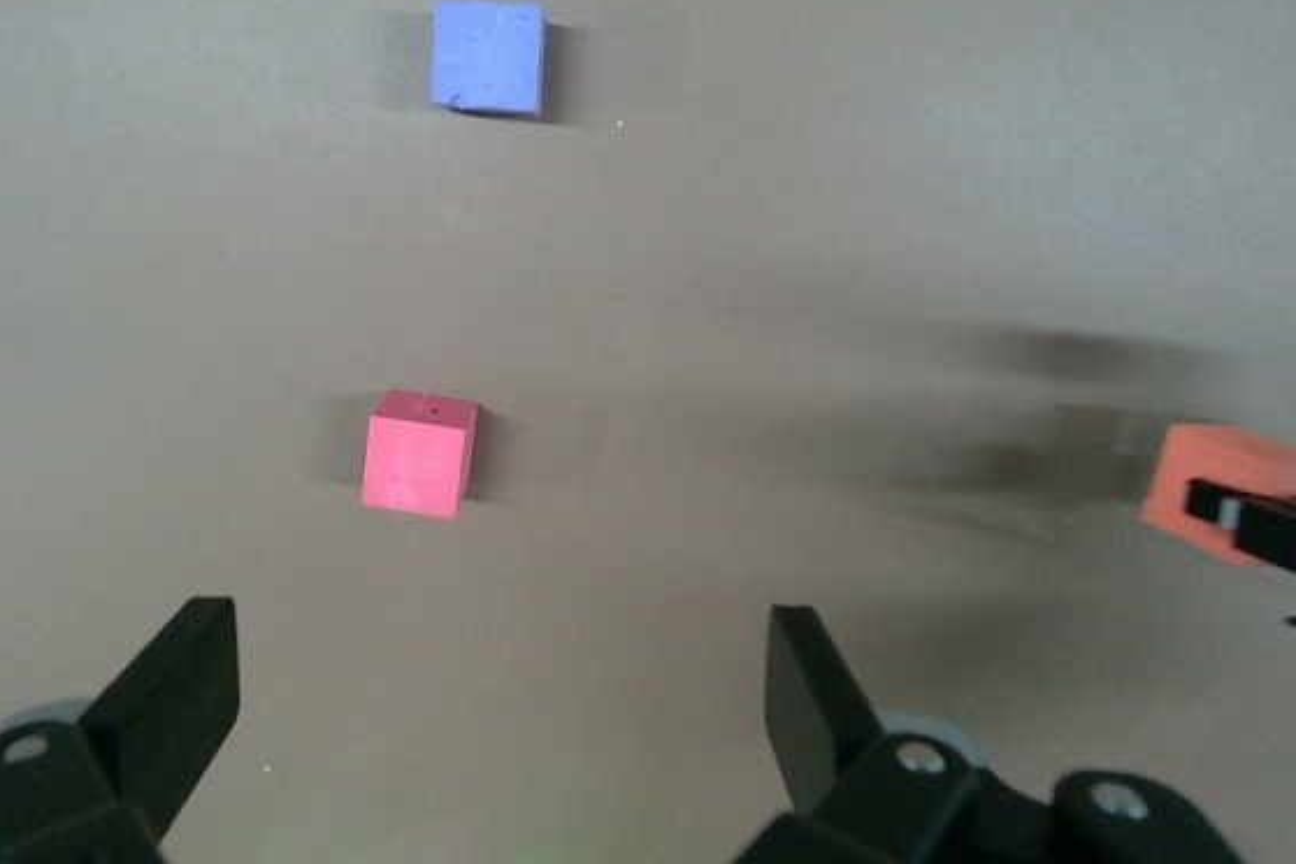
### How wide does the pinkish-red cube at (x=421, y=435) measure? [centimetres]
I'd estimate 6.3 centimetres.

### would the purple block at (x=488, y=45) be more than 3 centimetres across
Yes.

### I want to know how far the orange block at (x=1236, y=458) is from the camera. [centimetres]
45.8 centimetres, roughly.

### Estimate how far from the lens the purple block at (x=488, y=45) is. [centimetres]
It's 50.9 centimetres away.

